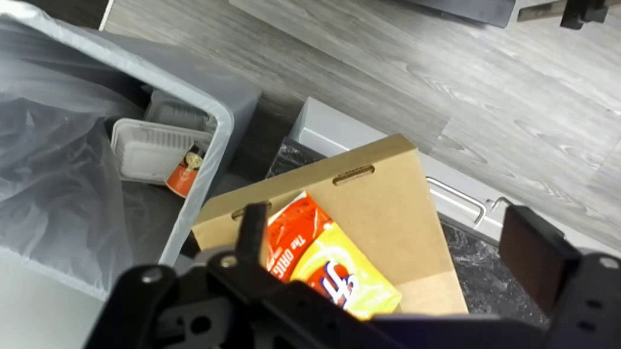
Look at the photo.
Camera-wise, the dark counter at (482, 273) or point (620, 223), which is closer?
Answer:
the dark counter at (482, 273)
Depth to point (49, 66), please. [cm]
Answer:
71.2 cm
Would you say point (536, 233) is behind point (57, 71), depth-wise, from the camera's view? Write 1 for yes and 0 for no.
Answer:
0
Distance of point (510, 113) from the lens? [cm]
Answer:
133.5 cm
